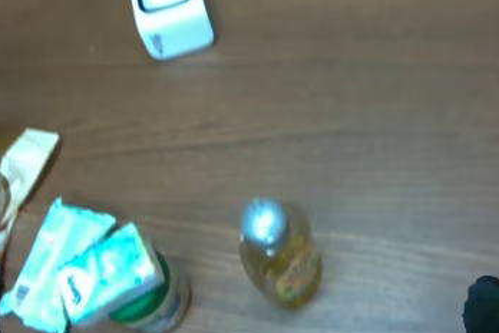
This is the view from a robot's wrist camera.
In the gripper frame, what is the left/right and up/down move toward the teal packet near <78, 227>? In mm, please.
175 mm left, then 225 mm down

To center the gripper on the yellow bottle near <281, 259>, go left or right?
Right

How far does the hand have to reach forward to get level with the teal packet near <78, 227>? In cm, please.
32.3 cm

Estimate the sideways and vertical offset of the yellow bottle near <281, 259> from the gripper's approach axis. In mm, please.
25 mm right, then 148 mm down

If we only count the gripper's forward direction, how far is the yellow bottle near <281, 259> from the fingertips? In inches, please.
7.3 in

